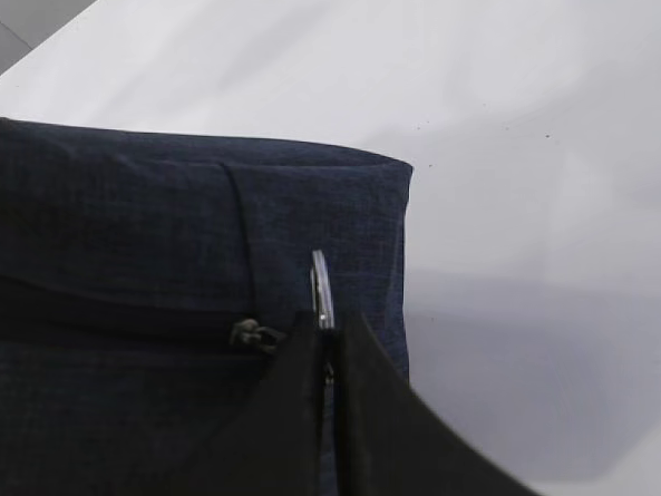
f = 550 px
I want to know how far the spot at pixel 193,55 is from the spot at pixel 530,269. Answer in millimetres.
399 millimetres

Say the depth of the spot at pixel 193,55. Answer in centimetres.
53.1 centimetres

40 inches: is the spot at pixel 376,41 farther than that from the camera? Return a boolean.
false

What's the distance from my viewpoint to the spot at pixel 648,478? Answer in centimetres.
21.4 centimetres

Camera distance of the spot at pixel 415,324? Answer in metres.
0.288 metres

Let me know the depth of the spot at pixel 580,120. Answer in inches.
11.8 inches

